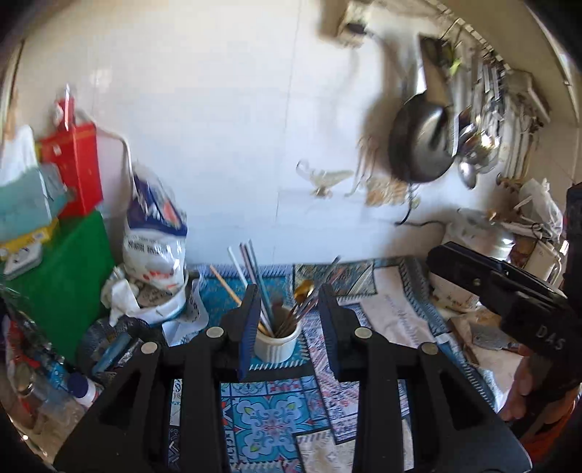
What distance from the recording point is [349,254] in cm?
60.2

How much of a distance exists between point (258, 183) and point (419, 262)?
55.4 cm

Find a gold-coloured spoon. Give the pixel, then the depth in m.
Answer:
[303,291], 0.400 m

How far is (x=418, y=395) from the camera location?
0.167 ft

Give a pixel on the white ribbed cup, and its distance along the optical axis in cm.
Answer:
[278, 344], 33.9 cm

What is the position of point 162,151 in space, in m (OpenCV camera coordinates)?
(-0.262, -0.170, 0.377)

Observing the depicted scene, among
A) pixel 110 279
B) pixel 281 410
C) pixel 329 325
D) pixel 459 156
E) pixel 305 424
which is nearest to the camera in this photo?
pixel 329 325

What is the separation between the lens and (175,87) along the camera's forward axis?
31.9cm

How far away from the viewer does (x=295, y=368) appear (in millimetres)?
382

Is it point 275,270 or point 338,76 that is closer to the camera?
point 338,76

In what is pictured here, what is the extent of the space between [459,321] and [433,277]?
0.171 m

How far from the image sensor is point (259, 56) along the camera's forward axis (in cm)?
32.3

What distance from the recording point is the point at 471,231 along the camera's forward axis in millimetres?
458

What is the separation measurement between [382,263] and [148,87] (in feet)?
2.463

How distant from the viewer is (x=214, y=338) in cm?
7.5

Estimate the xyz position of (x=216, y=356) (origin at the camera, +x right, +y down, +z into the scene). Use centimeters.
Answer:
(-2.8, 4.5, 7.0)

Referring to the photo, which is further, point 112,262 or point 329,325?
point 112,262

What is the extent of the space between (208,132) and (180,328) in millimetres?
392

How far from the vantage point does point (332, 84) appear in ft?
1.226
